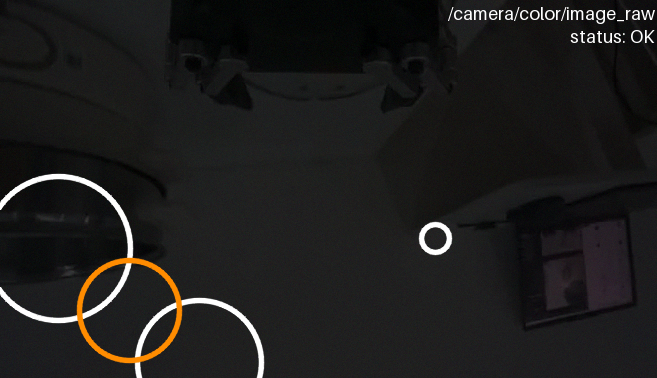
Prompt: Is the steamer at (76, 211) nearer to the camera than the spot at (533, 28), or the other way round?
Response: the steamer at (76, 211)

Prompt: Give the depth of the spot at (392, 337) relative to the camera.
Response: 73.0 cm

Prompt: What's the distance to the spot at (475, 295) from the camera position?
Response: 80.8 cm

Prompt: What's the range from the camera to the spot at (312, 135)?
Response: 67.5 cm

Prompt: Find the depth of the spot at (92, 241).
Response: 46.5 cm

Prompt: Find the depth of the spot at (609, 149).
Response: 86.9 cm

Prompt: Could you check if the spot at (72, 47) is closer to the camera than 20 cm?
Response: no

